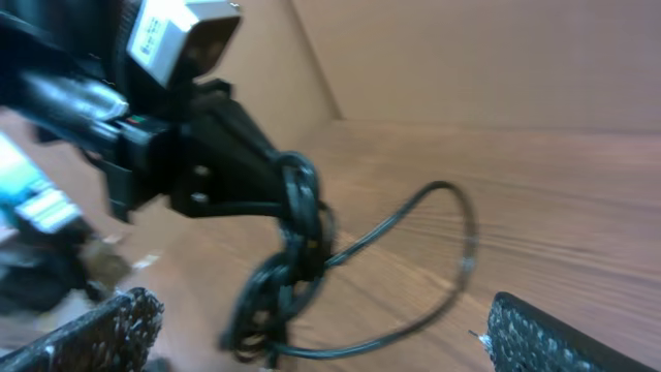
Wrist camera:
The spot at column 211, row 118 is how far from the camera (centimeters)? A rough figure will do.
19
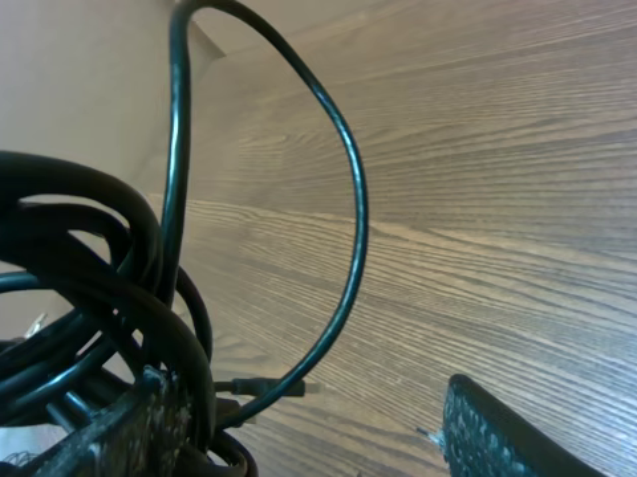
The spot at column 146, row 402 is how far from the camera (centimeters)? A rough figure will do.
8
